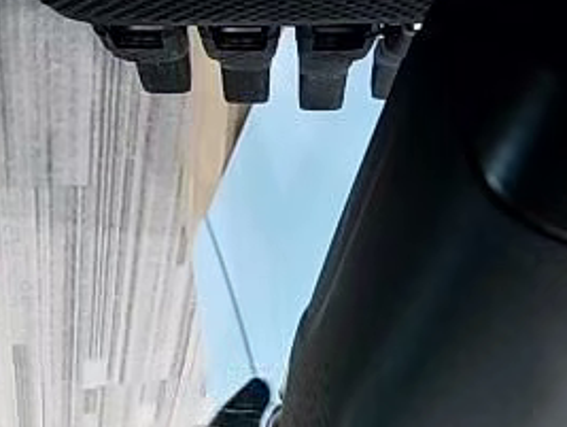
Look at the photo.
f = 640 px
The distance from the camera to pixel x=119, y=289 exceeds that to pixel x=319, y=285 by 832 millimeters.
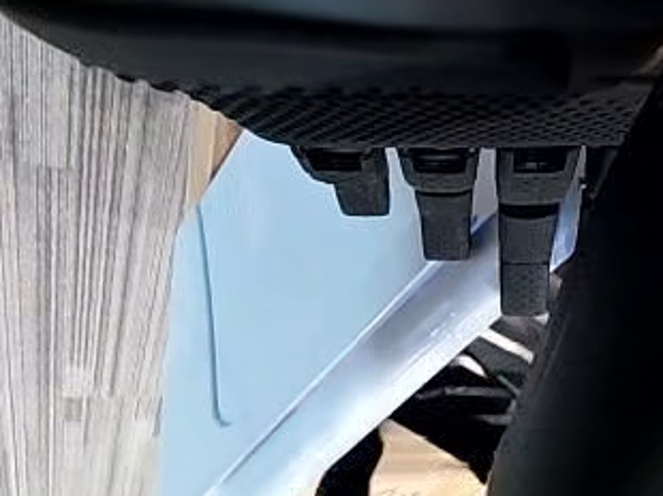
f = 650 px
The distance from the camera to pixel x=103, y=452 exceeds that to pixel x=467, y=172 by 1013 millimeters.
